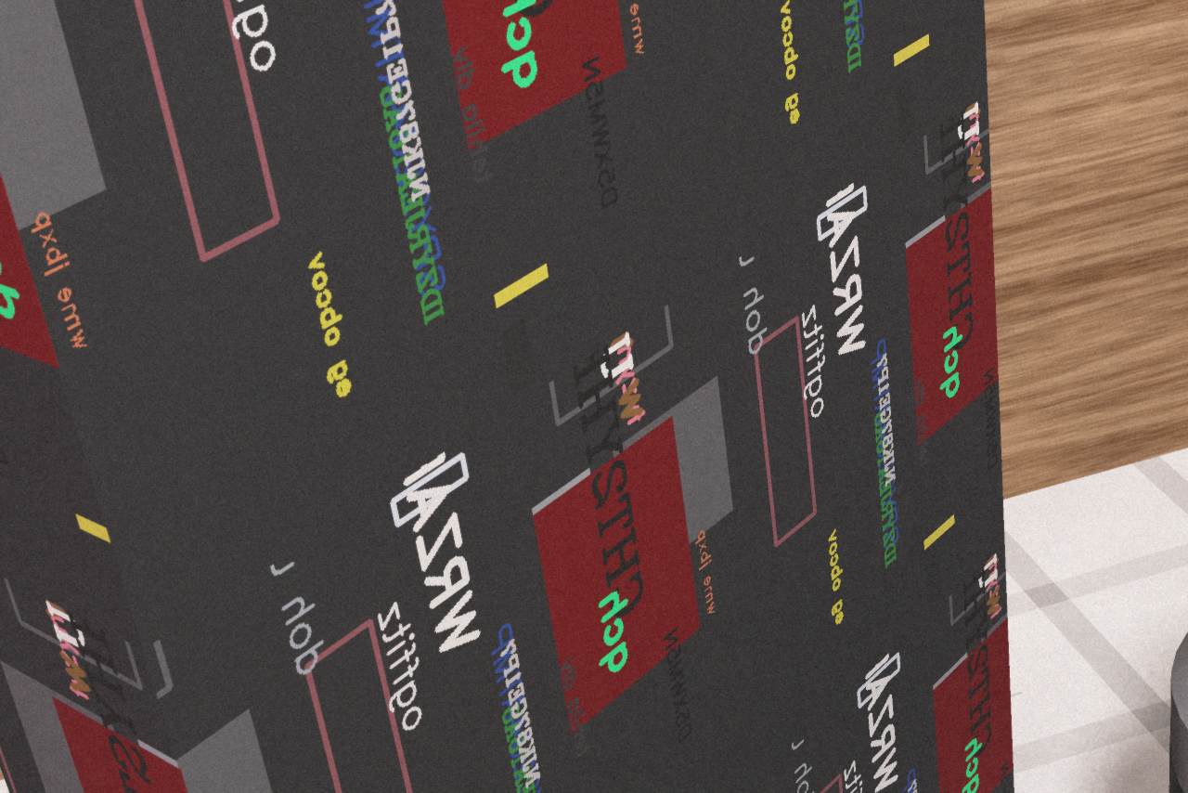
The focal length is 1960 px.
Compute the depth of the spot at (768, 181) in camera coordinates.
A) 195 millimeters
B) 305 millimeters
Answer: B
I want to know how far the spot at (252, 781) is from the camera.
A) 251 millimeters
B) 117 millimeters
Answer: A
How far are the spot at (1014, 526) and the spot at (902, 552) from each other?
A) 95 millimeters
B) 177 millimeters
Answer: B
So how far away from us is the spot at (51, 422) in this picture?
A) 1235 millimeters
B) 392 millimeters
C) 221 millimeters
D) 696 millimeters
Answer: C
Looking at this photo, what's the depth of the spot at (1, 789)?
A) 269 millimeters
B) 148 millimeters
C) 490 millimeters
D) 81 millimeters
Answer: C
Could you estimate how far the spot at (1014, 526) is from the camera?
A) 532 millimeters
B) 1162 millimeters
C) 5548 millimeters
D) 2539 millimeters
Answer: A
